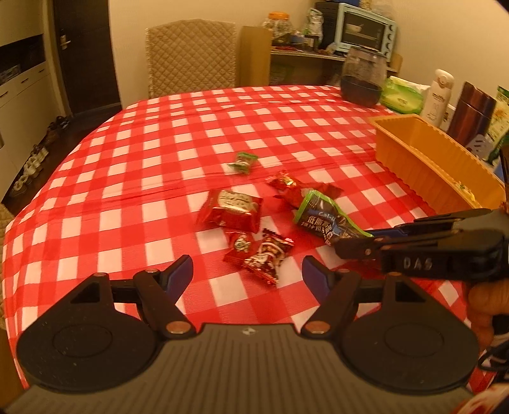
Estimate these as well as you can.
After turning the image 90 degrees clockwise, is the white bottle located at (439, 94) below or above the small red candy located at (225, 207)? below
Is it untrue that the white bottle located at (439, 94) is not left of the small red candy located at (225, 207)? no
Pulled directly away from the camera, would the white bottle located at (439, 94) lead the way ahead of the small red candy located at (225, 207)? yes
